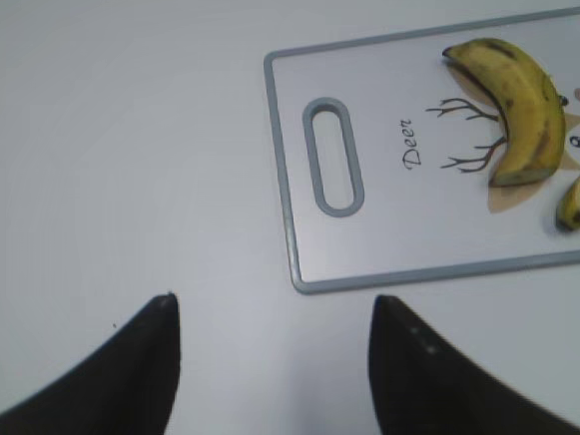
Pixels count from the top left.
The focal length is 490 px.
* **sideways alignment to the banana at pixel <524, 94>:** 19 centimeters to the right
* **the banana at pixel <524, 94> distance along gripper axis:** 28 centimeters
